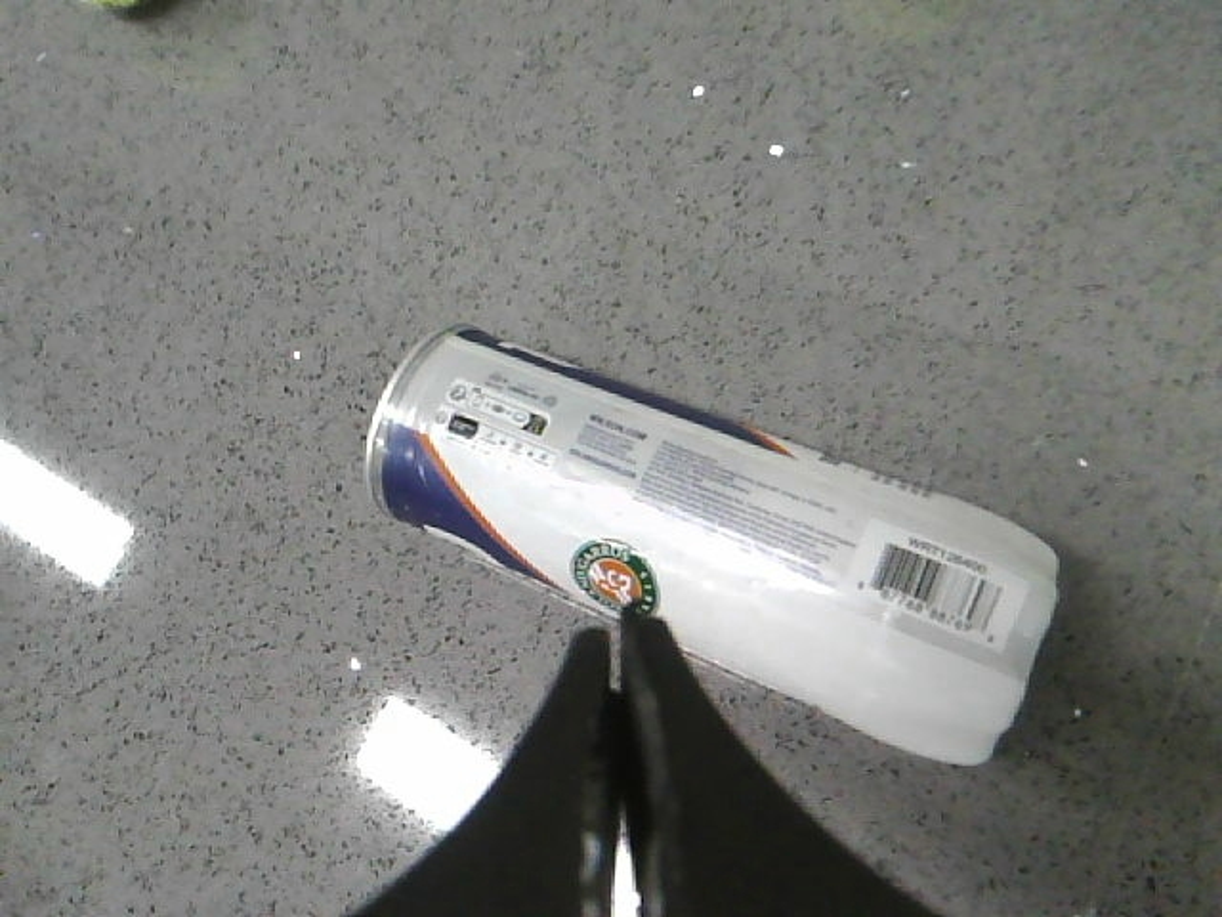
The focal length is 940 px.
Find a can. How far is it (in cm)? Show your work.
Position in the image: (854, 591)
Edge pixels: (382, 398), (1032, 666)
Size in the image = √((1032 - 382)² + (666 - 398)²) = 703 px
Physical size ≈ 21.0 cm
Distance from the camera = focal length × physical size / size in the image = 940 × 21.0 / 703 = 28.1 cm
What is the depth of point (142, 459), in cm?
40.9
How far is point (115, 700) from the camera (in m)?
0.37
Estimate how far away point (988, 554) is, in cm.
26.1
